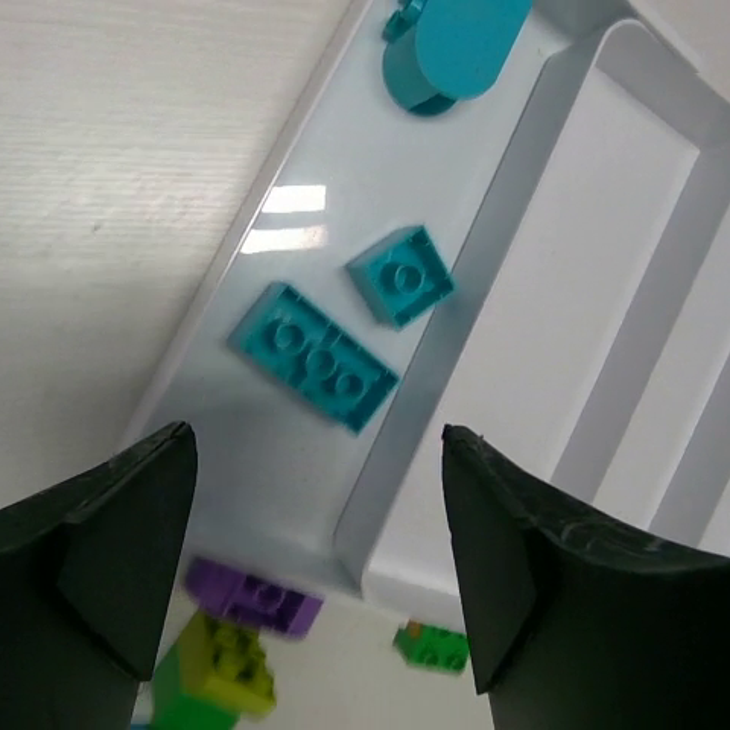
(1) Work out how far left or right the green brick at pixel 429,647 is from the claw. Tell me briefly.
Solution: Just about 49mm right.
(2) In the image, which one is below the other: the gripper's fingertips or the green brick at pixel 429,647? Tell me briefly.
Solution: In the image, the green brick at pixel 429,647 is below the gripper's fingertips.
